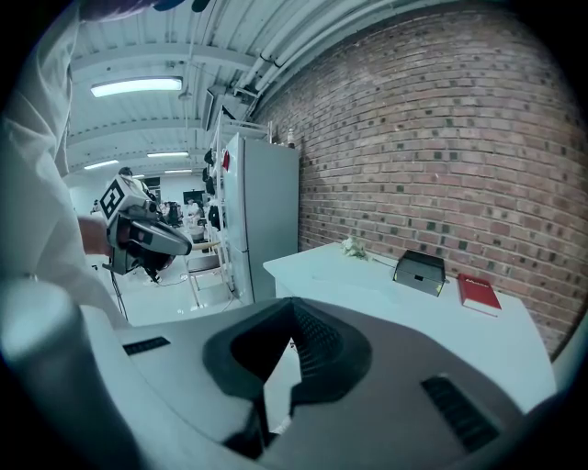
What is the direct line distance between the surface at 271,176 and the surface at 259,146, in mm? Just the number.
243
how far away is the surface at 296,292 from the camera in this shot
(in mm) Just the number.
476
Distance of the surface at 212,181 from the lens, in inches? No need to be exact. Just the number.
68
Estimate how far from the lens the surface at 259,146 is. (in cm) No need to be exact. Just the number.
91
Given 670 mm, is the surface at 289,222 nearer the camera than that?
Nope.
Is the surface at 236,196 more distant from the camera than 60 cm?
Yep.
